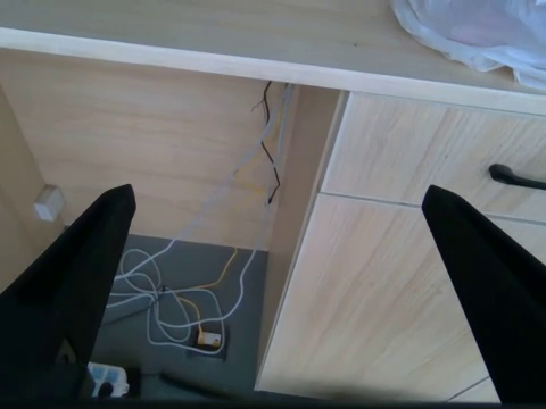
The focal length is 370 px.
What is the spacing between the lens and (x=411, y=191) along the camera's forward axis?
0.41 meters

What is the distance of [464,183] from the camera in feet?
1.31

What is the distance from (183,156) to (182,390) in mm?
628

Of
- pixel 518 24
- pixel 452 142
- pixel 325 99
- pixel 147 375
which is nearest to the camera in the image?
pixel 518 24

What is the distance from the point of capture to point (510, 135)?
0.36 meters

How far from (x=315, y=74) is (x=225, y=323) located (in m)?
0.93

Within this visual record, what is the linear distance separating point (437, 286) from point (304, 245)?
0.21 m

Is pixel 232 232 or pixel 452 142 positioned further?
pixel 232 232

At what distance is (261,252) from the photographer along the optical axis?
1271 mm

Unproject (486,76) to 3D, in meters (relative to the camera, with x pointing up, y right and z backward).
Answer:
(0.109, 0.182, -0.333)

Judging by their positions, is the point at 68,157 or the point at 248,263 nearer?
the point at 68,157

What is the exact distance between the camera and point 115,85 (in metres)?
0.85

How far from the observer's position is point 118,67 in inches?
32.38

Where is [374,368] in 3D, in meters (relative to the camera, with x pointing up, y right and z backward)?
(-0.343, 0.212, -0.790)

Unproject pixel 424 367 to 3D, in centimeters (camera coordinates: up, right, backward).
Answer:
(-32.9, 30.5, -76.7)

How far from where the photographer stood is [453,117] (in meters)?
0.35

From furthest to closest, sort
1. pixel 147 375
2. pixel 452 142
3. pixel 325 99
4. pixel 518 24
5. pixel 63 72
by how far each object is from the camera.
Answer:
pixel 147 375, pixel 63 72, pixel 325 99, pixel 452 142, pixel 518 24

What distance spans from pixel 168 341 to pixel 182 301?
0.12m

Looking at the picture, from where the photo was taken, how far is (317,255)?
50.9 centimetres

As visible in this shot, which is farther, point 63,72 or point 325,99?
point 63,72

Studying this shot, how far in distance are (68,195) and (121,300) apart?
14.25 inches

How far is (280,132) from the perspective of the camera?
89.7 centimetres

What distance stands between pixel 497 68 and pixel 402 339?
1.623ft
